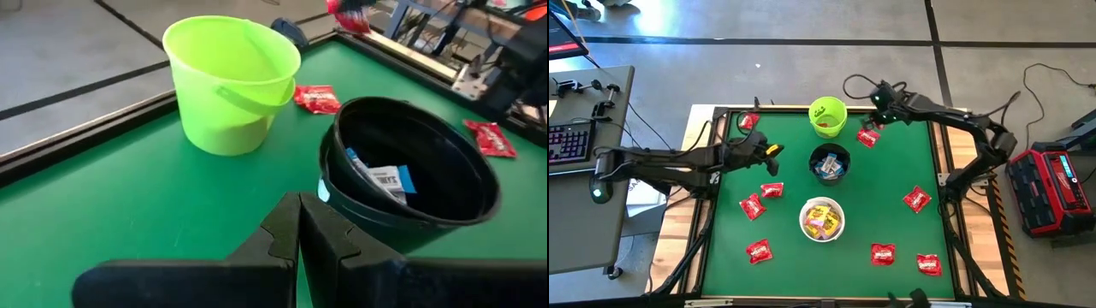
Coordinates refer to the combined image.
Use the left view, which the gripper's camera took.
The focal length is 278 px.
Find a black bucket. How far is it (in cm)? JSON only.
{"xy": [410, 170], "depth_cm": 30.8}
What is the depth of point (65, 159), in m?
0.292
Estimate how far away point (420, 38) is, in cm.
238.0
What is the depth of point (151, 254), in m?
0.245
